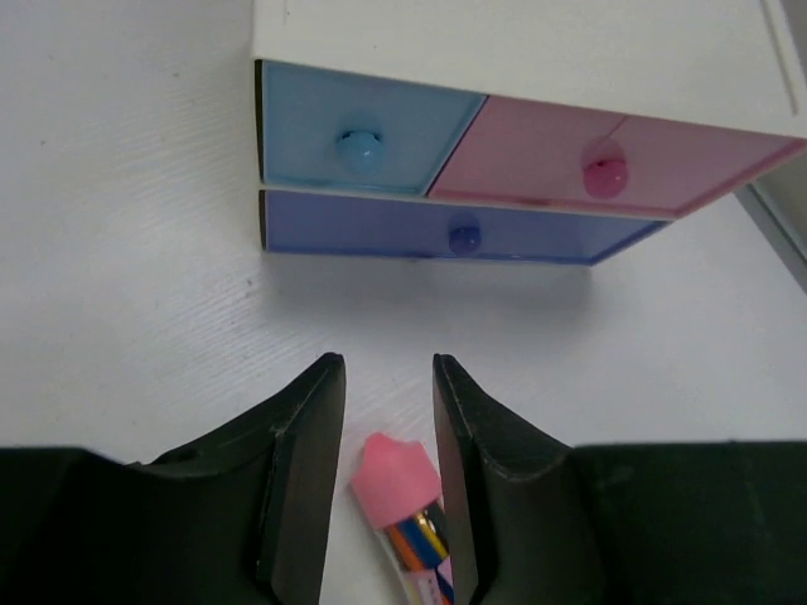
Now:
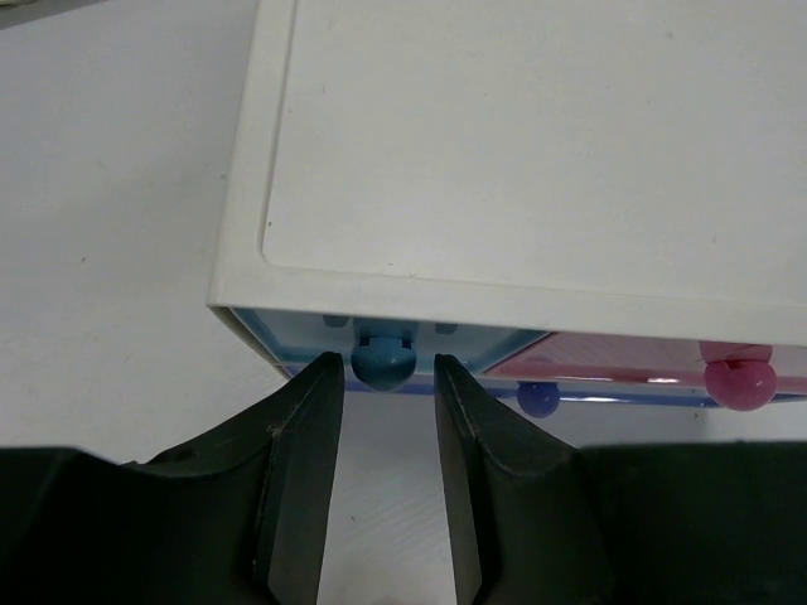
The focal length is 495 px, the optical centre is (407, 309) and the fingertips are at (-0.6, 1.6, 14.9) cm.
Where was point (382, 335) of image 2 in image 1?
[360, 130]
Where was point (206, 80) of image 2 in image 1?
out of view
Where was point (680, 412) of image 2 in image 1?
[571, 272]
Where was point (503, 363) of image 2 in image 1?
[441, 175]
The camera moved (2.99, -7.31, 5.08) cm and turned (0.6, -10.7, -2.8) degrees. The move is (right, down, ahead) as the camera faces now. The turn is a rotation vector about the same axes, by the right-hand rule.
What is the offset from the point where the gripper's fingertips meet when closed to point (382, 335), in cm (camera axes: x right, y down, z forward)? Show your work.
Same point in image 1: (360, 130)
Lens distortion: small
Corrected for the turn = (360, 130) rotated by (-0.6, 10.7, 2.8) degrees = (461, 136)
Shift in y = 136 - 335 = -199 px
Pixels from centre = 136 - 309 = -173 px
Depth = (focal length * move down - pixels from centre * move ahead) / shift = (495 * (-7.31) - (-173) * 5.08) / (-199) = (-3618.45 - (-878.84)) / (-199) = -2739.61 / (-199) = 13.8 cm
Right of the camera = (x - centre x) * depth / focal length = (382 - 407) * 13.8 / 495 = -0.7 cm
Down from the camera = (y - centre y) * depth / focal length = (335 - 309) * 13.8 / 495 = 0.7 cm
From the fingertips = (right, down, depth) - fingertips = (-0.7, 0.7, 13.8) - (-0.6, 1.6, 14.9) = (-0.1, -0.9, -1.1) cm
Between the fingers? maybe
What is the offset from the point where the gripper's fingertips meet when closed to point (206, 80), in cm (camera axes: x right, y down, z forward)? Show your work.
Same point in image 1: out of view, so can't triangulate
Estimated depth ~ 30.1 cm
Right of the camera ~ -12.4 cm
Down from the camera ~ -14.1 cm
From the fingertips = (right, down, depth) - fingertips = (-12.4, -14.1, 30.1) - (-0.6, 1.6, 14.9) = (-11.8, -15.7, 15.2) cm
Between the fingers? no
